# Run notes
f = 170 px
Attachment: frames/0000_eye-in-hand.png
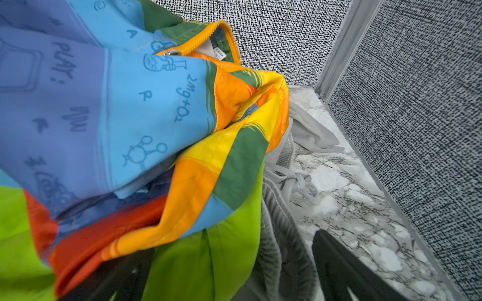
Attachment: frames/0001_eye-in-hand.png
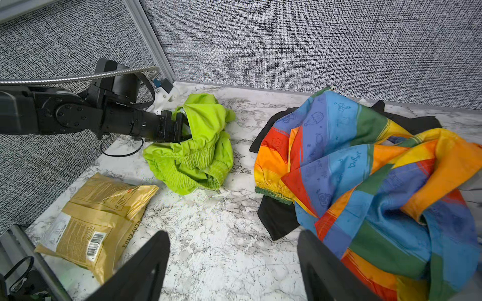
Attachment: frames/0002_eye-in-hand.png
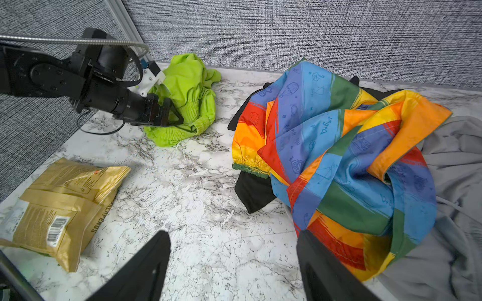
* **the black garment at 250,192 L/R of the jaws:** Right
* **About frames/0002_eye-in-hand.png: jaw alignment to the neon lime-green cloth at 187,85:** Left by 4.6 inches, up by 0.7 inches
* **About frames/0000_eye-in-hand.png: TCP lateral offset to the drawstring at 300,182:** Right by 2.9 inches
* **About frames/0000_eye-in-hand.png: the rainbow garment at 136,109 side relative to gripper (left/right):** Left
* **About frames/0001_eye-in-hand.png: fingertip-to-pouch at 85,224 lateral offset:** Left by 12.0 inches
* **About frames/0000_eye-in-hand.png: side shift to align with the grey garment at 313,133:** Right by 5.1 inches
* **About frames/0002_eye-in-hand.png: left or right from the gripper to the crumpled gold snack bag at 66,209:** Left
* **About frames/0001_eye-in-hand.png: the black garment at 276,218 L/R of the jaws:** Right
